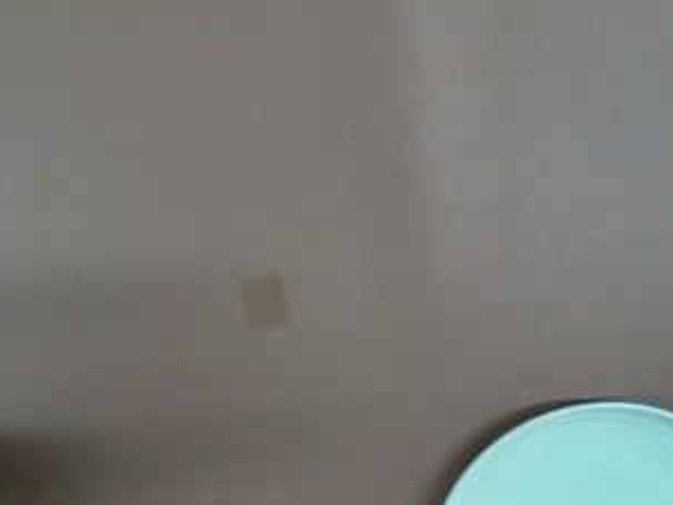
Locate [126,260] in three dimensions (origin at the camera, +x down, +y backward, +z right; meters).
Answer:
(0.005, -0.504, -0.123)

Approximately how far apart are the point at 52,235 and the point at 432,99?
0.233 metres

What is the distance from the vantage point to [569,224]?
49.9 centimetres

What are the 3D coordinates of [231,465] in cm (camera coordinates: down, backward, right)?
(12.8, -51.0, -6.3)

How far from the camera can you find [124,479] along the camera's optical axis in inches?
20.14

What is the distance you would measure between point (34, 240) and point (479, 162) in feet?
0.857

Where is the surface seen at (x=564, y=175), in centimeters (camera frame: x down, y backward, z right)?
(-4.3, -49.7, 12.8)

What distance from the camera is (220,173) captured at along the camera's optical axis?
1.640 feet

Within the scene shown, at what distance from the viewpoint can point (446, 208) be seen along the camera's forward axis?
0.499 m

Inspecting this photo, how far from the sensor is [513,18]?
19.41 inches

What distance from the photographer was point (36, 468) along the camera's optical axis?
51.2 cm

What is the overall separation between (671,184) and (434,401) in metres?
0.182

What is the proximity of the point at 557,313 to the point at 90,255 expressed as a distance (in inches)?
10.76

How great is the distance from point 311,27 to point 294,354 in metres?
0.186

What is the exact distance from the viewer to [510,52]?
0.494 meters

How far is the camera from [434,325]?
503mm

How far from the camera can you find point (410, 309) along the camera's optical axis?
0.503 meters

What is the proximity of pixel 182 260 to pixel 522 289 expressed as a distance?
0.646ft
